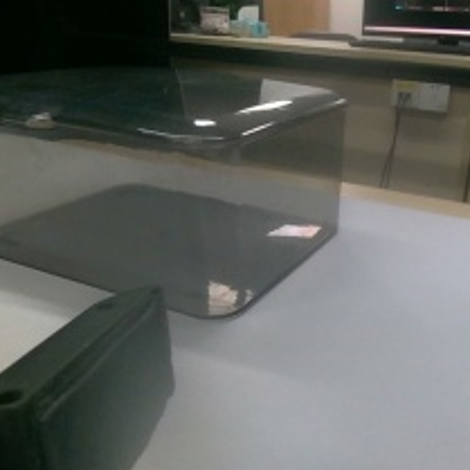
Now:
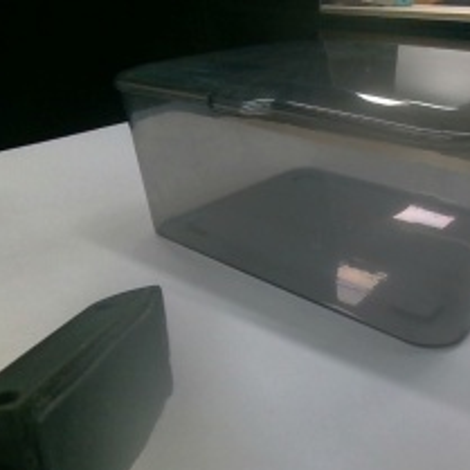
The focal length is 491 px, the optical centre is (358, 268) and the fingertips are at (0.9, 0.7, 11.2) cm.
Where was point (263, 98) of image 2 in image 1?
[46, 112]
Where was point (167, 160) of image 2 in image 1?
out of view
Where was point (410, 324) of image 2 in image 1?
[196, 302]
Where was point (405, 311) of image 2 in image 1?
[192, 292]
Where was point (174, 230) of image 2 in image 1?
out of view
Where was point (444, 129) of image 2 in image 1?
[197, 135]
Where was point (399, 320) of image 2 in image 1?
[188, 300]
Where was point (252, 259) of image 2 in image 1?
[60, 262]
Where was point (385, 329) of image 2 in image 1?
[176, 308]
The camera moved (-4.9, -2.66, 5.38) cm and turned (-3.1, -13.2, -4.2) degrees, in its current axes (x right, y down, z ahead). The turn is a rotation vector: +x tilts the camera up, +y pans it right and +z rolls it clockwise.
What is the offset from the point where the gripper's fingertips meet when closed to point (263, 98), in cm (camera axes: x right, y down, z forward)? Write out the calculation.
In image 1: (46, 112)
Lens distortion: small
With the camera's turn undone = (46, 112) rotated by (3.1, 13.2, 4.2) degrees = (194, 84)
Shift in x = 194 - 263 = -69 px
Pixels from centre = 194 - 358 = -164 px
Depth = (focal length * move right - pixels from centre * move ahead) / shift = (491 * (-4.9) - (-164) * 5.38) / (-69) = (-2405.9 - (-882.32)) / (-69) = -1523.58 / (-69) = 22.1 cm
Right of the camera = (x - centre x) * depth / focal length = (263 - 358) * 22.1 / 491 = -4.3 cm
Down from the camera = (y - centre y) * depth / focal length = (98 - 268) * 22.1 / 491 = -7.7 cm
Offset = (right, down, depth) - fingertips = (-4.3, -7.7, 22.1) - (0.9, 0.7, 11.2) = (-5.2, -8.4, 10.9) cm
Between the fingers? no
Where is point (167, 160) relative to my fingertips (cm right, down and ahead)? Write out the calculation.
In image 1: out of view, so can't triangulate
Depth ≈ 27.8 cm
Right of the camera = (x - centre x) * depth / focal length = (167 - 358) * 27.8 / 491 = -10.8 cm
Down from the camera = (y - centre y) * depth / focal length = (160 - 268) * 27.8 / 491 = -6.1 cm
Offset = (right, down, depth) - fingertips = (-10.8, -6.1, 27.8) - (0.9, 0.7, 11.2) = (-11.7, -6.8, 16.6) cm
Between the fingers? no
